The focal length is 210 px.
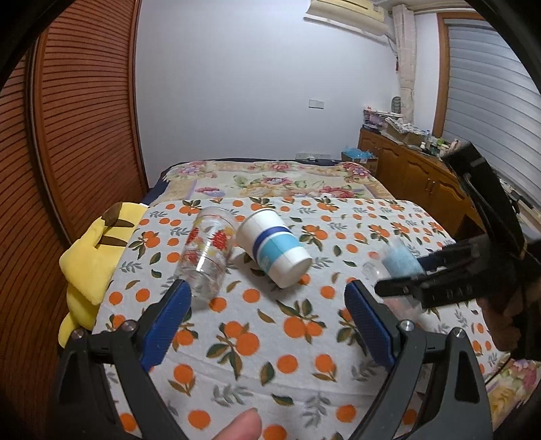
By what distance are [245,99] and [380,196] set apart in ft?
5.054

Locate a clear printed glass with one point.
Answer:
(208,252)

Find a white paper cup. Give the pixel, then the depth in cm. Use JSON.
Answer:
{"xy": [274, 248], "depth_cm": 23.1}

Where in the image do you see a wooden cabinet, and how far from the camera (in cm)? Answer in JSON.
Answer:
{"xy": [416, 176], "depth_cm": 144.2}

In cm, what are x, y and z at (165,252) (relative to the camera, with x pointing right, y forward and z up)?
(-15.3, 27.8, -4.0)

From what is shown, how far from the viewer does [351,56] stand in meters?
1.522

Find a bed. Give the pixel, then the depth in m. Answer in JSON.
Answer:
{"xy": [271, 179], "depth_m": 1.177}

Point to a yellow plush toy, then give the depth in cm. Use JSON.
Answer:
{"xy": [91, 257], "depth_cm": 32.7}

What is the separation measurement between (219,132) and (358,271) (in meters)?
2.057

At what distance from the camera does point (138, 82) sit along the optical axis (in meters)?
1.387

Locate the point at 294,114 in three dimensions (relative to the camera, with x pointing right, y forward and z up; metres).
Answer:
(0.261, 1.941, 1.146)

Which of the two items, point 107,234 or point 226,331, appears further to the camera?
point 107,234

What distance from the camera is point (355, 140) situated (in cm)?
217.0

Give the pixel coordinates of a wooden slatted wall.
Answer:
(78, 118)

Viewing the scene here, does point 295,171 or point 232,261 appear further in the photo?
point 295,171

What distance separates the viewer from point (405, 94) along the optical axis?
4.832ft

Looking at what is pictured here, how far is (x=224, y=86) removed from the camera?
65.09 inches

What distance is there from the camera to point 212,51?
1382 millimetres

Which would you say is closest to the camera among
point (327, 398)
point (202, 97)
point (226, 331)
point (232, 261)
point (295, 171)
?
point (327, 398)

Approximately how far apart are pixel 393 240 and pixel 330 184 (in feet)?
2.947

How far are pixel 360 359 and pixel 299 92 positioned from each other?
2206 mm

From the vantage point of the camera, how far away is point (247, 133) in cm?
200.2

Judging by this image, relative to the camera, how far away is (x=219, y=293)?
23.4cm
